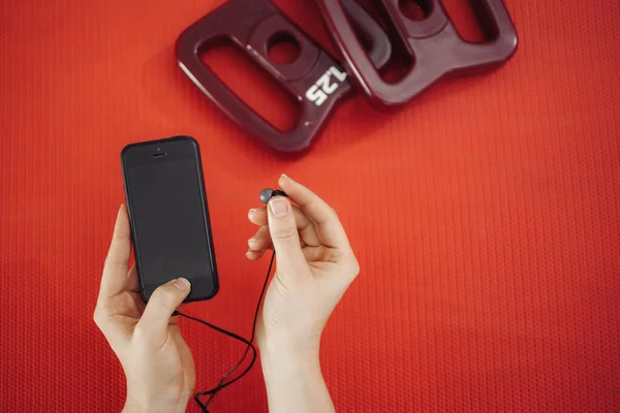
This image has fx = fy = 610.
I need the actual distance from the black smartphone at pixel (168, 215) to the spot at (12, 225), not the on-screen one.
approx. 17.8 cm
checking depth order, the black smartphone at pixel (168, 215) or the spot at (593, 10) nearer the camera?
the black smartphone at pixel (168, 215)
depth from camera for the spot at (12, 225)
approx. 55.0 cm
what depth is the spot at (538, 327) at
approx. 52.7 cm
